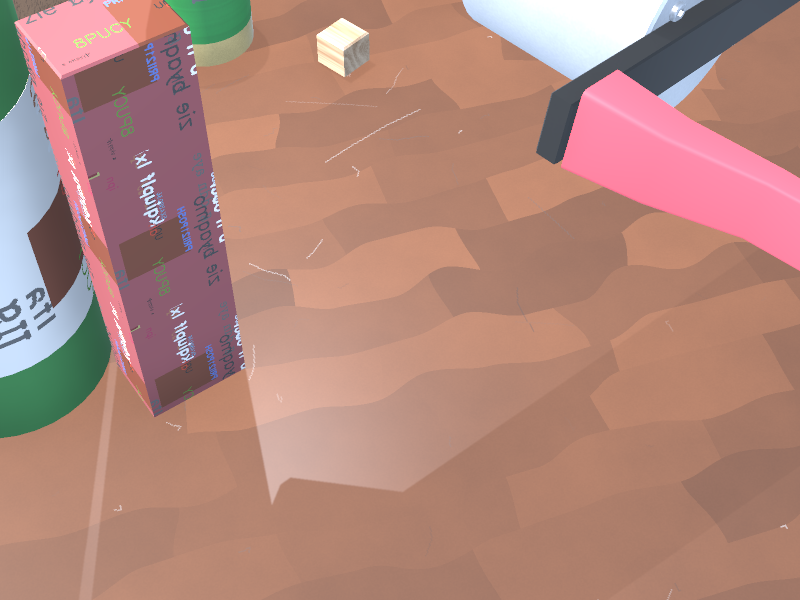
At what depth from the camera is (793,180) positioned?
0.248 m

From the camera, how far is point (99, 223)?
421 mm

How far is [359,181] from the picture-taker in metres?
0.602

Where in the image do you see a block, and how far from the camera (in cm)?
(343, 47), 63.7 cm

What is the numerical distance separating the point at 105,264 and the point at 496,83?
27.7 cm

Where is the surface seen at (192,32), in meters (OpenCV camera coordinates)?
(-0.109, -0.141, 0.640)

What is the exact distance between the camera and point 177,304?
1.551ft

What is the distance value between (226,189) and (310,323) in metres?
0.095

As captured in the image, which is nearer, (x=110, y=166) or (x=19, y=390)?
(x=110, y=166)

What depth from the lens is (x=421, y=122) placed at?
2.065 feet

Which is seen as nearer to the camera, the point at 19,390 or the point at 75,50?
the point at 75,50

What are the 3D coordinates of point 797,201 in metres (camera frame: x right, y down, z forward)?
(0.080, -0.020, 0.244)

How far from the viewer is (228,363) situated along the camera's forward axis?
51.9cm

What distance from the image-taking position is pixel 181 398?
515 millimetres

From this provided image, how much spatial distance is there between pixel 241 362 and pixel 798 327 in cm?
24.8

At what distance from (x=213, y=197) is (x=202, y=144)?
0.088 ft

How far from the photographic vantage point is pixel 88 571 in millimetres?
468

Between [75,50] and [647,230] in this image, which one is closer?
[75,50]
